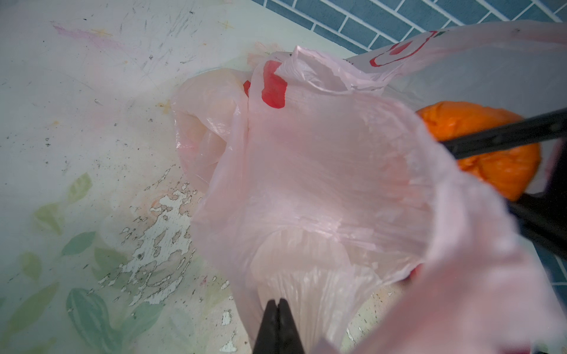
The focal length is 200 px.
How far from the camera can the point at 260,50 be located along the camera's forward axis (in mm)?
391

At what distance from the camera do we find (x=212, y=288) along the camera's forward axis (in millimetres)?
211

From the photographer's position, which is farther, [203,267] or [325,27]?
[325,27]

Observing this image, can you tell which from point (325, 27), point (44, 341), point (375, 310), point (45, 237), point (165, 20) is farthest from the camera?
point (325, 27)

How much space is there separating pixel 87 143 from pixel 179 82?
0.463ft

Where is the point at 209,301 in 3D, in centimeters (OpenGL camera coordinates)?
(-7.0, -10.8, -20.6)

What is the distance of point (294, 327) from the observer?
0.074 m

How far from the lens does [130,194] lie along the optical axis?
21.7 cm

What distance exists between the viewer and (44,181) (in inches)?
7.67

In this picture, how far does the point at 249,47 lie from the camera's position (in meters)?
0.381

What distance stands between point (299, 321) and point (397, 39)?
0.677m

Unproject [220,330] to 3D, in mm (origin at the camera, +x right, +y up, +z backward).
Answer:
(-57, -133, -201)

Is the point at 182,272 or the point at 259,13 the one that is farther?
the point at 259,13

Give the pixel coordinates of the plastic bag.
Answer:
[306, 184]

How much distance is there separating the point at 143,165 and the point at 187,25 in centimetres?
26.7

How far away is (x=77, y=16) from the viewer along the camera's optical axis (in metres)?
0.276

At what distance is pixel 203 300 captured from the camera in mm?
205

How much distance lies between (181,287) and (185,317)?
2.7cm
